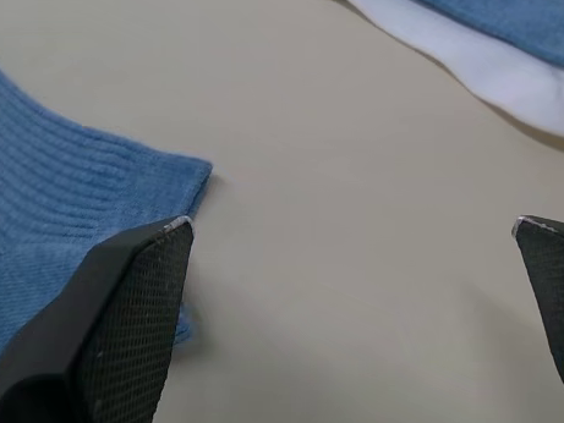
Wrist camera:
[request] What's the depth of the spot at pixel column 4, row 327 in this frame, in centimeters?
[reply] 12.6 cm
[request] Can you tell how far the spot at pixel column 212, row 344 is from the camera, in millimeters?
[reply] 120 mm
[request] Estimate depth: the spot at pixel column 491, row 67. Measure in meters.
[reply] 0.190 m
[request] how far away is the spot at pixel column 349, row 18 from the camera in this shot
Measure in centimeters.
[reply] 21.6 cm
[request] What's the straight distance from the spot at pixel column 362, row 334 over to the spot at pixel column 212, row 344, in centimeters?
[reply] 3.8 cm
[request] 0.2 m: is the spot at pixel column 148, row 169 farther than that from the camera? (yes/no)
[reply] no
